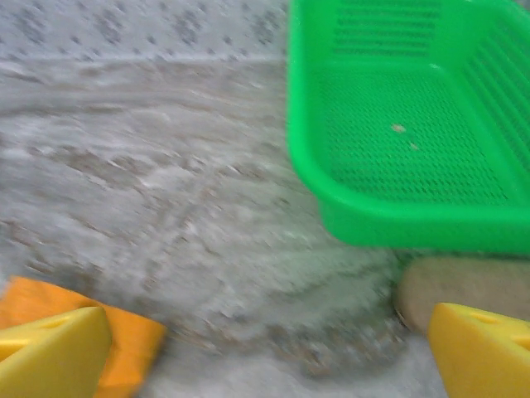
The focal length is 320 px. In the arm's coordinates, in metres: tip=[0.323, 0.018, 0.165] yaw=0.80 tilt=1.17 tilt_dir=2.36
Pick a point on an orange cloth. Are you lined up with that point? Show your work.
Orange cloth: pixel (30, 300)
Spot straight below the gripper: below the image
Gap right in the image ≈ -0.160 m
Gap up in the image ≈ 0.060 m
Image right, in the arm's axes = (cos(yaw), sin(yaw)) = (cos(0.80), sin(0.80)) = (0.697, 0.717)
Image up, in the arm's axes = (-sin(yaw), cos(yaw)) = (-0.717, 0.697)
Move = gap right × image right + gap up × image up = -0.160 × (0.697, 0.717) + 0.060 × (-0.717, 0.697) = (-0.155, -0.073) m
Target = tip + move = (0.323, 0.018) + (-0.155, -0.073) = (0.168, -0.055) m
Length of the move = √((-0.155)² + (-0.073)²) = 0.171 m
Lined up (within 0.02 m)? 0.171 ≥ 0.02, so no
